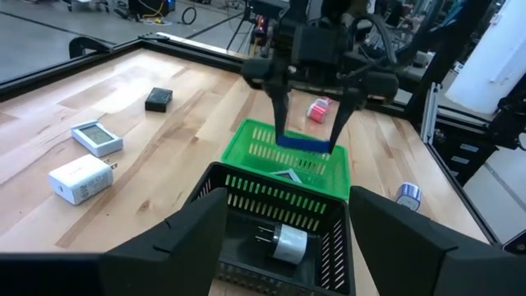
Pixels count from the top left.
Q: Looking through the wrist camera, on which side of the gripper would you find the white charger: right or left?
A: left
Q: If the photo were rotated 180 degrees, would the white plug adapter be to the right or left of the white charger?
A: left
Q: Sweeping upward from the bottom border of the picture, would the white charger be reached after the black block located at 159,98?
A: no
Q: Were the photo printed and hung upside down on a wall, which of the white charger or the white plug adapter would be seen nearer the floor?
A: the white charger
Q: If the arm must grab whichever item is horizontally nearer the left edge of the image, which does it take, the black block located at 159,98 or the white plug adapter?
A: the black block
Q: Would swinging the camera right bring the black block located at 159,98 closer to the middle of the image?
A: no
